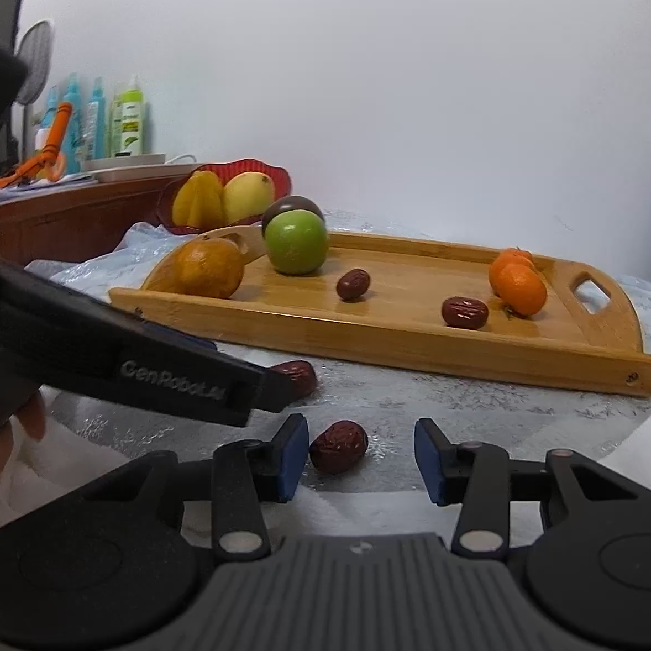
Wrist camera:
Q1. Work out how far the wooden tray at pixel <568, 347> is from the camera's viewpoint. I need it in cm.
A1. 20.7

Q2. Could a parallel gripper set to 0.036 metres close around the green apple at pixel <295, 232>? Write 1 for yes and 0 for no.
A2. 0

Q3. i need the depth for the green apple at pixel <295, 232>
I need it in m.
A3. 0.345

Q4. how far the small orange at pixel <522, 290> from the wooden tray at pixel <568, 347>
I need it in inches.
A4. 3.4

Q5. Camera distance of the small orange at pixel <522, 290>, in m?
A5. 0.284

